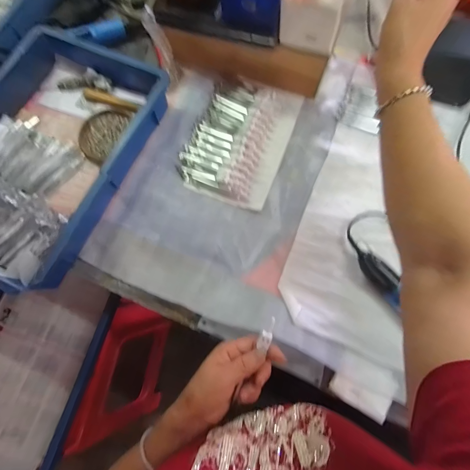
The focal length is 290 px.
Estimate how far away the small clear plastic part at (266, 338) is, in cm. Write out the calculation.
Endpoints: (274, 317), (259, 352)
True span ≈ 4.5 cm
Apparent span = sqrt((274 - 259)^2 + (352 - 317)^2) = 38 px
Distance = focal length * true span / apparent span = 290 * 4.5 / 38 = 34.3 cm
